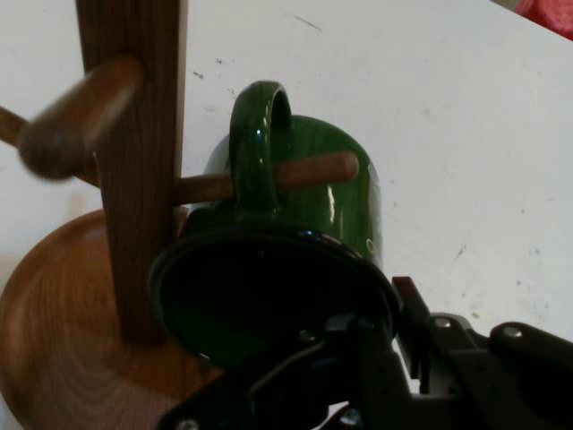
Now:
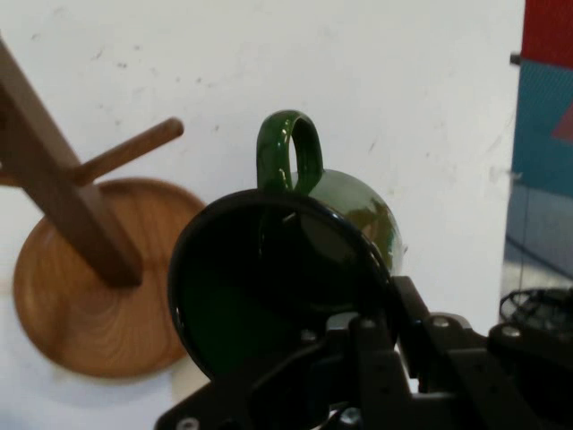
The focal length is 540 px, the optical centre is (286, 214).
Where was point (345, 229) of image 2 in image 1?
moved
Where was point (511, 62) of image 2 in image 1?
out of view
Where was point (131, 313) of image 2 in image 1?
[140, 383]
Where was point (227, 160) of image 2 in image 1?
hidden
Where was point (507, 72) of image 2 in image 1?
out of view
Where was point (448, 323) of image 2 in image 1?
on the gripper
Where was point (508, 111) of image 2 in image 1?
out of view
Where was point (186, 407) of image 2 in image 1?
on the gripper
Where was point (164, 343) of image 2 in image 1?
out of view
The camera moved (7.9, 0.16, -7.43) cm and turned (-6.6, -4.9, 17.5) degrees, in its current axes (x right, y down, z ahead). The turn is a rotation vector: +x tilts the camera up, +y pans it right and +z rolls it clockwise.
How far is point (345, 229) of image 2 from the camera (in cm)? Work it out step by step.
Same point in image 1: it moved, so can't triangulate
Depth by eye ≈ 16.9 cm
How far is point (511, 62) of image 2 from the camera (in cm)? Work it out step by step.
Same point in image 1: out of view, so can't triangulate
Depth by eye ≈ 48.6 cm
